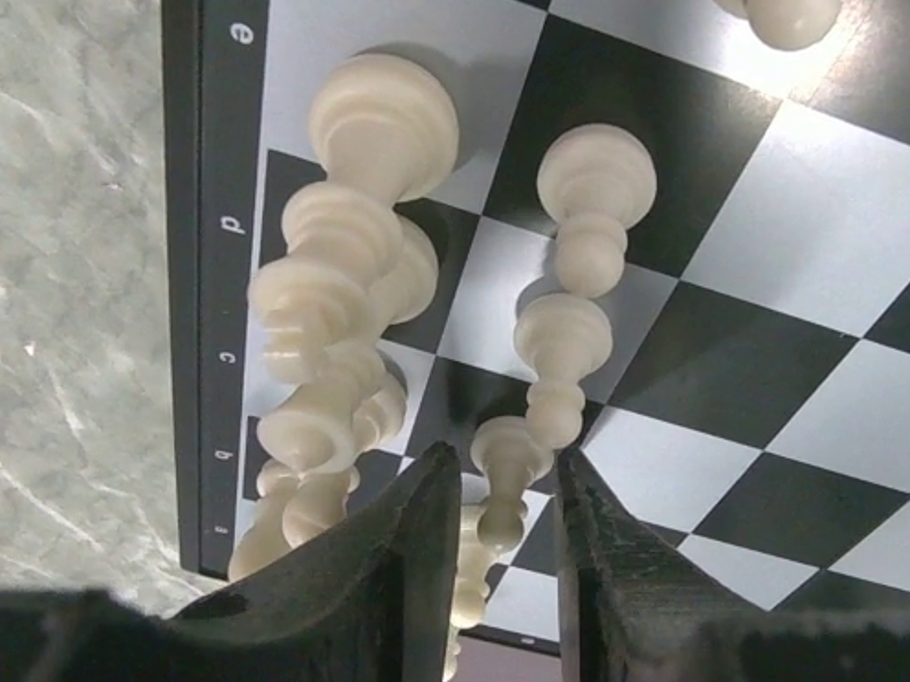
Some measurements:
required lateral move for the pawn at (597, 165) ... Right
